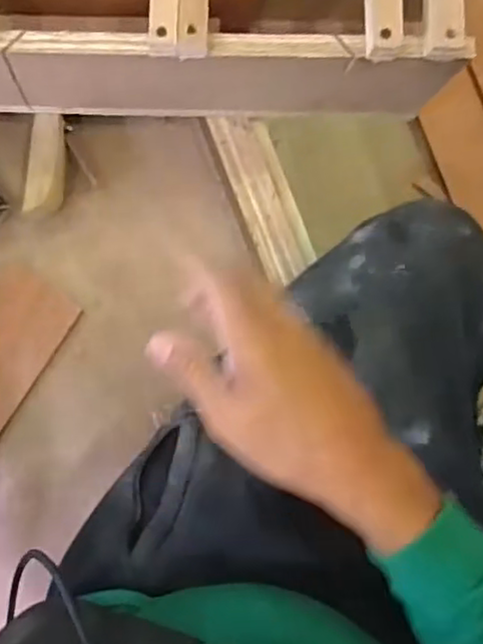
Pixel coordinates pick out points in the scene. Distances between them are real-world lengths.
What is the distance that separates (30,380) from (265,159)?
29.8 centimetres

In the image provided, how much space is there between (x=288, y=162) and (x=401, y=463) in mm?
702

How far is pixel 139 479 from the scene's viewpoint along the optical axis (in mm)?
500

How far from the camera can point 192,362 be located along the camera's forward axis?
390 mm

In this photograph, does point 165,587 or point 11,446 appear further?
point 11,446

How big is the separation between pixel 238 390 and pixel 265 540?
0.484 feet

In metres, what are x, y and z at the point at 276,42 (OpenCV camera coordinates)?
(0.022, -0.205, 0.494)

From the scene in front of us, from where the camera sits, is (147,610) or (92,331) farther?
(92,331)

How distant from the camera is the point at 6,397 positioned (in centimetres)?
59.1

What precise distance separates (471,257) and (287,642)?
0.293 m

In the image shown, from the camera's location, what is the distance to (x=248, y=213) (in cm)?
59.9

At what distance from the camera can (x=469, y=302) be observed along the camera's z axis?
1.645 ft

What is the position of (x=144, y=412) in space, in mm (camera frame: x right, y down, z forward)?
(-95, 86, 619)

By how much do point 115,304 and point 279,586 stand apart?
0.959 ft

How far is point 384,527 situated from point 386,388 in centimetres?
14.3

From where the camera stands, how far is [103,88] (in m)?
0.554

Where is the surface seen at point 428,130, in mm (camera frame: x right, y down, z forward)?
(260, -276, 1004)

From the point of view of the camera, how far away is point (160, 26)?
46.2 cm

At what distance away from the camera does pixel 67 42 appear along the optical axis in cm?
46.8

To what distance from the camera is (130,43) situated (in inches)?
18.66
